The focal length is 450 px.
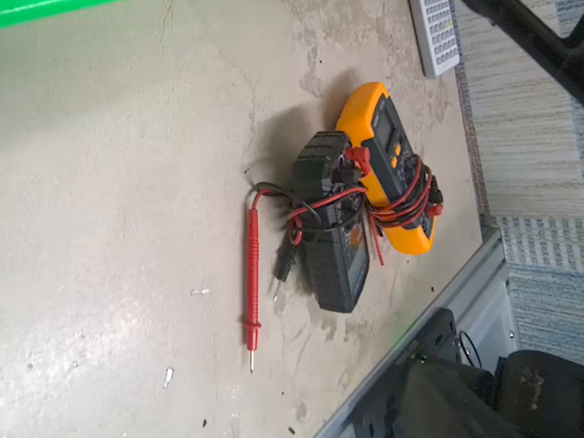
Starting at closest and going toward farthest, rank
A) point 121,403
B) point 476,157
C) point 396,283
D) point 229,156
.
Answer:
1. point 121,403
2. point 229,156
3. point 396,283
4. point 476,157

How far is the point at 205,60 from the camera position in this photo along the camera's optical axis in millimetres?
282

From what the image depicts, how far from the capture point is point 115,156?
23.4 centimetres

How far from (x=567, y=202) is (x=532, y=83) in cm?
14.6

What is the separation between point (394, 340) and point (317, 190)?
0.750ft

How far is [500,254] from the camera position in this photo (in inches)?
27.77

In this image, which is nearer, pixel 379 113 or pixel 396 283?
pixel 379 113

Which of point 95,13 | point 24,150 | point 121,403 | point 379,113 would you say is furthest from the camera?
point 379,113

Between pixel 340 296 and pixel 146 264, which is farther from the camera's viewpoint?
pixel 340 296

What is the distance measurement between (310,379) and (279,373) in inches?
1.49

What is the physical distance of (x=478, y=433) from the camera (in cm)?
9.1

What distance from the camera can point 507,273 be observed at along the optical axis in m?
0.725

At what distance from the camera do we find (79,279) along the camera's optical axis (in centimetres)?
22.3

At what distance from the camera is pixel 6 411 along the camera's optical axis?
0.199 m

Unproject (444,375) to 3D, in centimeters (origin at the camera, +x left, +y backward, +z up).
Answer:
(-2.8, -10.4, -2.8)

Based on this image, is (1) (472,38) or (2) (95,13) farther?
(1) (472,38)

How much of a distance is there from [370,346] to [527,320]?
384 millimetres

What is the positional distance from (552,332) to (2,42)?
75.0cm

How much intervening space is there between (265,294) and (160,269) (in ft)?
0.314

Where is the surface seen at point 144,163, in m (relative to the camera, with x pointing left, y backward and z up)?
(0.088, -0.249, 0.030)

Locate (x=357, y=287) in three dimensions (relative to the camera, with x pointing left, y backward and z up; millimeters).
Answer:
(-43, -365, -44)

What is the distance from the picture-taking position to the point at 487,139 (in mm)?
677

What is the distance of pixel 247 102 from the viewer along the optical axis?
0.315 m
